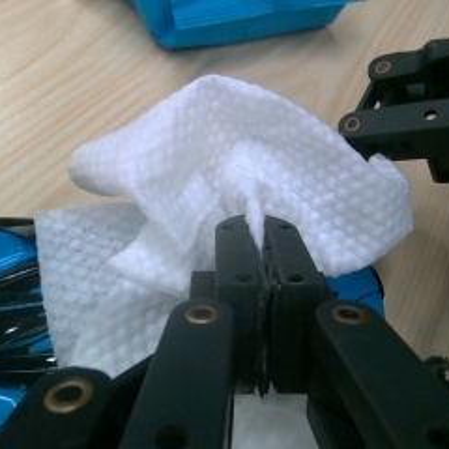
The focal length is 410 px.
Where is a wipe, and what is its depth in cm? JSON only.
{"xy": [229, 176], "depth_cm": 10.2}
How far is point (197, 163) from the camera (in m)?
0.103
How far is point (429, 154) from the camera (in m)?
0.131
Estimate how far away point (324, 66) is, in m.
0.228
